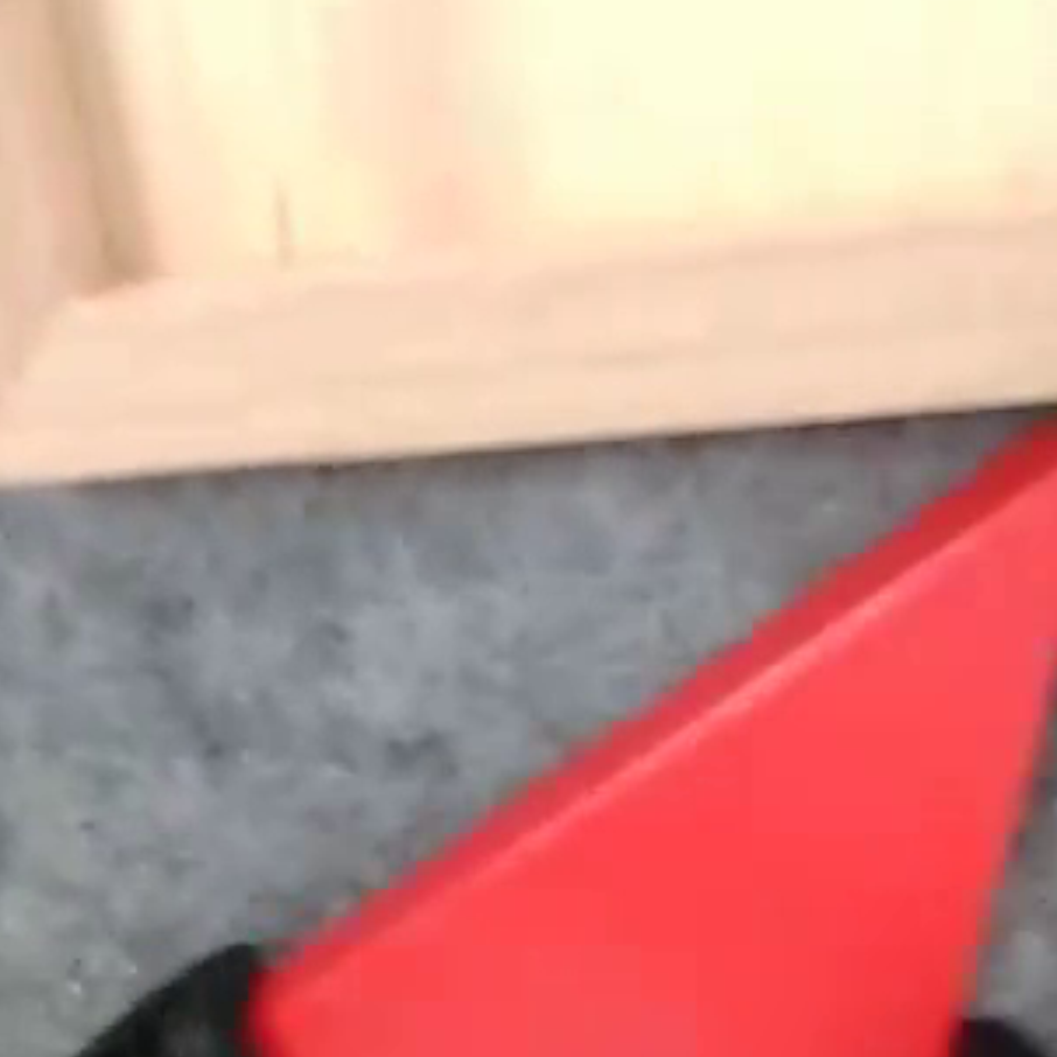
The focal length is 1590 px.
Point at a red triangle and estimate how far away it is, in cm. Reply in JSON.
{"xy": [624, 1048], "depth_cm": 11.8}
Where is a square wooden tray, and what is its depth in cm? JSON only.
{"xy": [236, 197], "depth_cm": 9.7}
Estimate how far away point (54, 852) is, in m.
0.12
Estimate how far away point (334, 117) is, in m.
0.10
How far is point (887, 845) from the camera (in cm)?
11.0
